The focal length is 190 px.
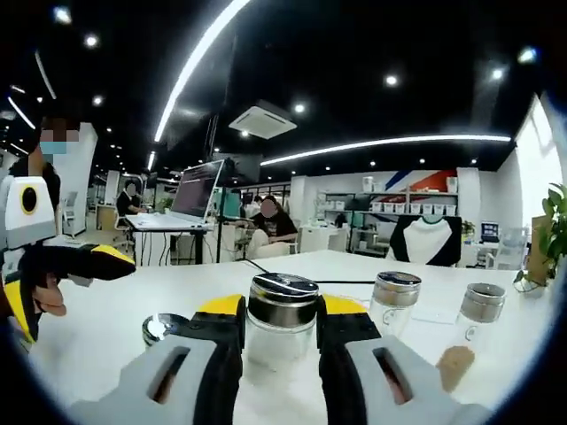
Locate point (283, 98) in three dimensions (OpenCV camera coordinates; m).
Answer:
(0.024, -1.964, 2.801)

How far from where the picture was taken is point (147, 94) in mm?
2275

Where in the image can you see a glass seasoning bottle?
(282,331)

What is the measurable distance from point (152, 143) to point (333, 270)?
232.81 inches

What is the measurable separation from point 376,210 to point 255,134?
11.934ft

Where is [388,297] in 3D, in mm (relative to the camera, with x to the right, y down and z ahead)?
(104, 83, 148)

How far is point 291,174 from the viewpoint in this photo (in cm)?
590.9

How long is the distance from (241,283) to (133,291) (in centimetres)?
26.5

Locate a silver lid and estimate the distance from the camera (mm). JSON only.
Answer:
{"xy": [165, 328], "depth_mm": 96}

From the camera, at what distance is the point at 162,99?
2540 mm

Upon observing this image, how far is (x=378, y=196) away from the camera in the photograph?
4.767 metres

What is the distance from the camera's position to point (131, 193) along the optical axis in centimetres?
268.0

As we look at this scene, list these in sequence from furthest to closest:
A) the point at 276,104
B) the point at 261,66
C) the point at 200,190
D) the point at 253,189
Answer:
the point at 253,189, the point at 276,104, the point at 261,66, the point at 200,190

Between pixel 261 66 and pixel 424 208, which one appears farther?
pixel 424 208

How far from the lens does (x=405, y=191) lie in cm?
409.8

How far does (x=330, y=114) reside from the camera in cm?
311.9

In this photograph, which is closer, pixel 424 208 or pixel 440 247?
pixel 440 247

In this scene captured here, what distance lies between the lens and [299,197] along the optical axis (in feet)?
18.894

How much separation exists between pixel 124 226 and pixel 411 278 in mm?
3848
